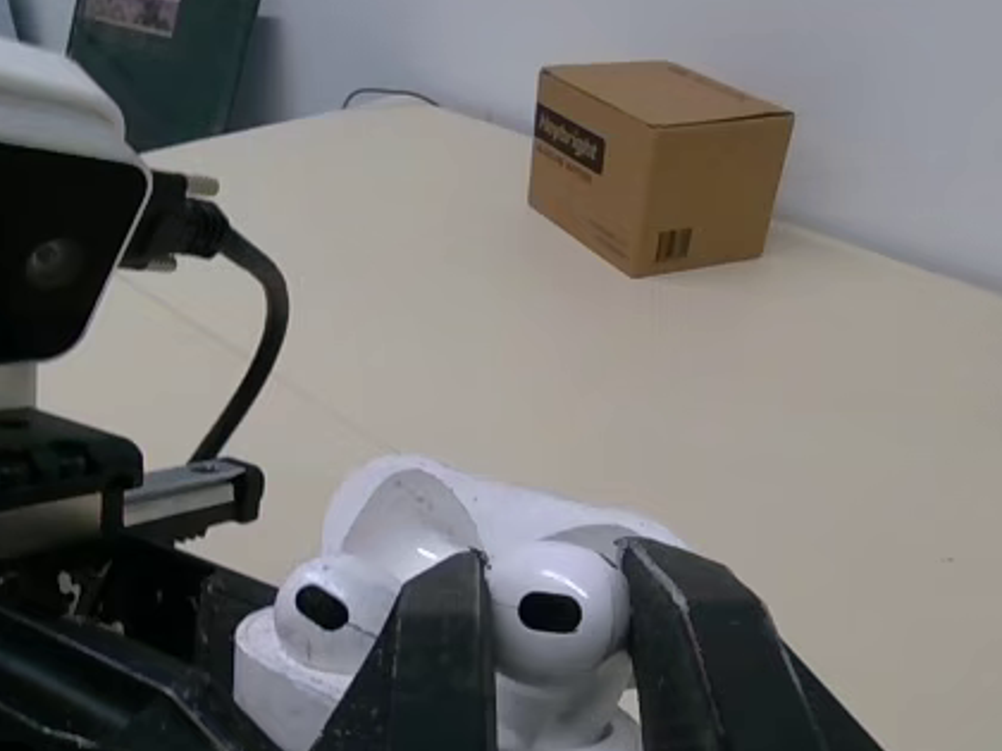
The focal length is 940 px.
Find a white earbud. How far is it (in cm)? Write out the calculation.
Position in the image: (337, 599)
Endpoints: (303, 663), (355, 559)
Size in pixels = √((355 - 303)² + (663 - 559)²) = 116 px
Physical size ≈ 1.4 cm
Distance from the camera = focal length × physical size / size in pixels = 940 × 1.4 / 116 = 11.3 cm
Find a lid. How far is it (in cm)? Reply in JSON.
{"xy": [659, 94], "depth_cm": 57.3}
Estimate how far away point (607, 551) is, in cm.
10.6
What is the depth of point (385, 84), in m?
0.87
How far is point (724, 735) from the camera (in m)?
0.07
